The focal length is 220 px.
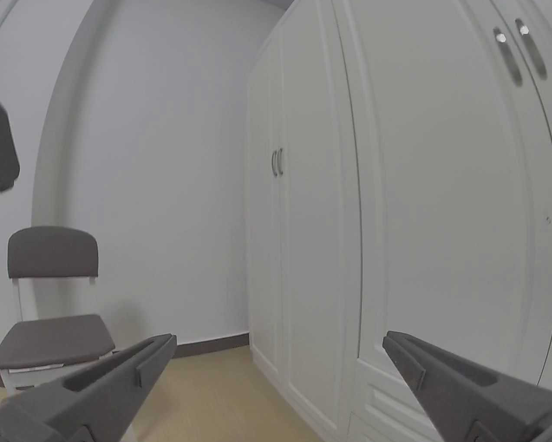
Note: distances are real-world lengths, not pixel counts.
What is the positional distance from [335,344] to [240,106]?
1485mm

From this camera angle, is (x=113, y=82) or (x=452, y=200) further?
(x=113, y=82)

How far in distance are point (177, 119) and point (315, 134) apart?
0.991 metres

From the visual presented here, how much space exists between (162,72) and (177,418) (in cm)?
186.0

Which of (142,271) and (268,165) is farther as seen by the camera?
(142,271)

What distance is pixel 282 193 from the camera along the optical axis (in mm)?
844

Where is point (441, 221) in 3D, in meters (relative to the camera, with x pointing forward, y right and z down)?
(0.342, 0.294, -0.001)

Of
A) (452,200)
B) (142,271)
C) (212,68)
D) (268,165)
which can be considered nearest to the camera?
(452,200)

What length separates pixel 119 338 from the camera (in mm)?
1010

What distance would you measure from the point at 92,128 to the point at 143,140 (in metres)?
0.318

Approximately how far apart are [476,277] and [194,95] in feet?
5.244

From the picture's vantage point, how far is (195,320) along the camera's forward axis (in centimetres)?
122.7

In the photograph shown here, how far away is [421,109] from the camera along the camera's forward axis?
1.191ft

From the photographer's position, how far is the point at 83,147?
97.9cm

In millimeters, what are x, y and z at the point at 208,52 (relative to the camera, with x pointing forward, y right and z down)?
(1338, -481, -1198)

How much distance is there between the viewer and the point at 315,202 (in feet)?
2.187

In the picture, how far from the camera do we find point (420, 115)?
1.198 ft

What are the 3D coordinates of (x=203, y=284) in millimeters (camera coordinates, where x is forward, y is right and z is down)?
(1267, -431, 377)

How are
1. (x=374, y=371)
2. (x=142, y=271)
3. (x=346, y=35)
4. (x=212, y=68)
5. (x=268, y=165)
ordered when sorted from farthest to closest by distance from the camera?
(x=212, y=68) → (x=142, y=271) → (x=268, y=165) → (x=346, y=35) → (x=374, y=371)

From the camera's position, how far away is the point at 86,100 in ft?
3.201

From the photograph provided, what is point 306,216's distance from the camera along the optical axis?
2.327 feet

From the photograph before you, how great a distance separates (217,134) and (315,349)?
4.251ft

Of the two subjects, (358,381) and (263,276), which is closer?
(358,381)
